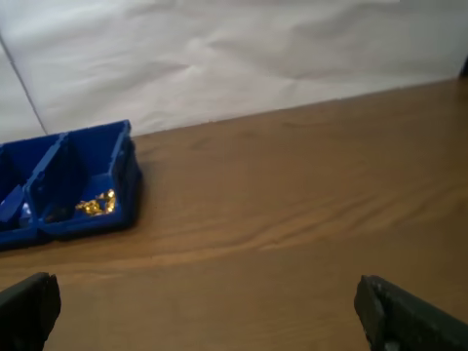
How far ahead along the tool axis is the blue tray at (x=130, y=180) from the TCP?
roughly 28.7 cm
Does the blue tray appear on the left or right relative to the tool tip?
left
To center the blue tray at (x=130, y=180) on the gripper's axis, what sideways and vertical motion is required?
11.0 cm left and 12.5 cm down
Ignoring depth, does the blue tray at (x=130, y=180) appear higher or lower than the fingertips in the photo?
higher
